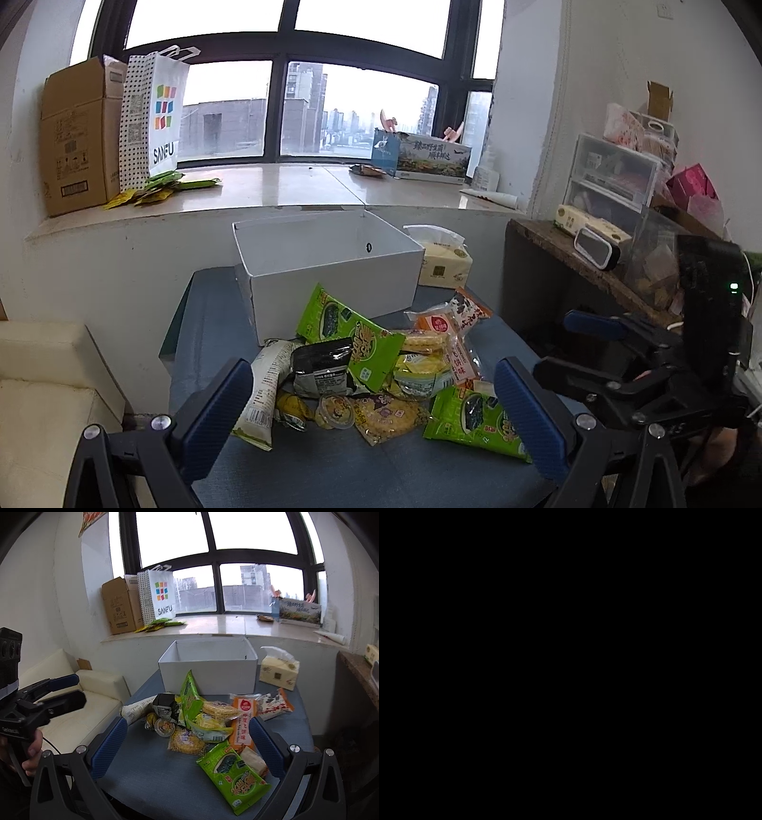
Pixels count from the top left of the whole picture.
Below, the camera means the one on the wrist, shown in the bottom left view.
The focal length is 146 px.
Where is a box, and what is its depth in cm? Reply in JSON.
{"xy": [208, 673], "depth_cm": 40.8}
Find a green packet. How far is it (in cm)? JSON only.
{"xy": [232, 773], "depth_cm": 21.2}
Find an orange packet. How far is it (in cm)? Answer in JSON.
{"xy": [244, 720], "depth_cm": 29.0}
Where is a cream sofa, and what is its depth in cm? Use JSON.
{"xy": [95, 692], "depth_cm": 103.5}
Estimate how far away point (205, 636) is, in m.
0.59
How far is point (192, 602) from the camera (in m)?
1.08
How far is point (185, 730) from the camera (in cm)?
32.5
